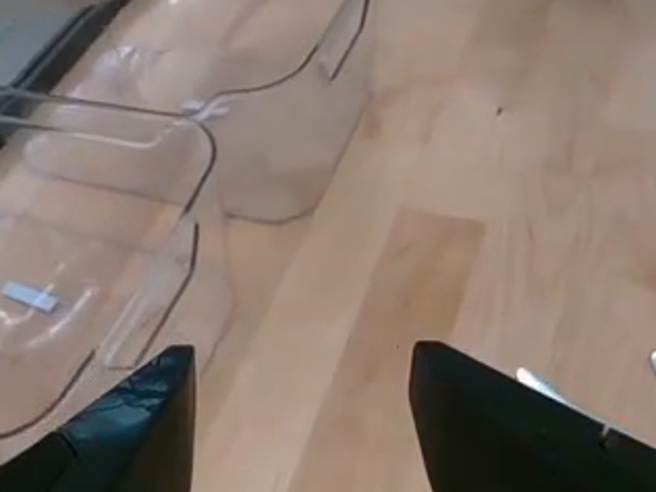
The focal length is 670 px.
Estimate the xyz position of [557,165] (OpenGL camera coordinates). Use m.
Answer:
(0.130, 0.046, -0.408)

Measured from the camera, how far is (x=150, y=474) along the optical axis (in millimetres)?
72

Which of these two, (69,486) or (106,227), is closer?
(69,486)

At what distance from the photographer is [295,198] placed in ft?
1.353

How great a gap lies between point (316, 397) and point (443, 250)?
11.0 centimetres

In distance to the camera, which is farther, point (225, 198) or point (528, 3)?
point (528, 3)

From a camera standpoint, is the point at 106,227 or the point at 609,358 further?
the point at 106,227

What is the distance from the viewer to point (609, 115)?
0.430 meters

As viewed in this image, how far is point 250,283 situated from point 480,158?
0.519 feet

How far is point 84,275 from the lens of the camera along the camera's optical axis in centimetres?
38.8

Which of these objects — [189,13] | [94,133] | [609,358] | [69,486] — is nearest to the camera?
[69,486]

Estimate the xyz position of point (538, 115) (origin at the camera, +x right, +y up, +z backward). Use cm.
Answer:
(12.7, 8.0, -43.6)

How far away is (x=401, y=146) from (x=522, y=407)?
360 mm

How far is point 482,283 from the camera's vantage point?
36.1cm

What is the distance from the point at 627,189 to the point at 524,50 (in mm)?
137

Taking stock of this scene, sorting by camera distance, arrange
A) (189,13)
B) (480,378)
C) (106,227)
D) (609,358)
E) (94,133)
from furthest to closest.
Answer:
(189,13), (94,133), (106,227), (609,358), (480,378)

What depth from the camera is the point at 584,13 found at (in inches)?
19.57

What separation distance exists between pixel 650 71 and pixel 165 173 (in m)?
0.313

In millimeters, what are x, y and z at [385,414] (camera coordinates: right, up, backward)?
(25, -79, -318)

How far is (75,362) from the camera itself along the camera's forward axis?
0.350 meters

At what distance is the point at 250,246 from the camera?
15.41 inches

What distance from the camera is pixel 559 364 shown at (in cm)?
32.7

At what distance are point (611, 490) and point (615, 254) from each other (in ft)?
1.063
